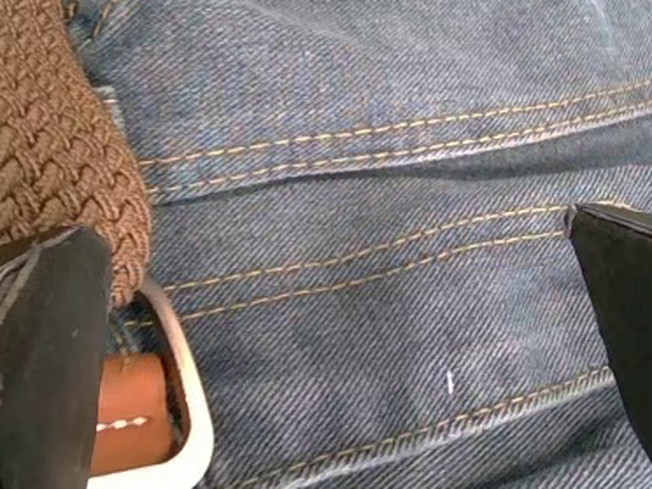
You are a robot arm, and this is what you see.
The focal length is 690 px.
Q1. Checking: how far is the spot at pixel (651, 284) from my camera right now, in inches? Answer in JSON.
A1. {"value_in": 3.4}

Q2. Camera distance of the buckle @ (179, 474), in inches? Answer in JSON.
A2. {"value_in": 3.9}

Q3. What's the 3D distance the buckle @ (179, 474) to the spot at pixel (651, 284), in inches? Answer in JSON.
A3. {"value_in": 2.7}

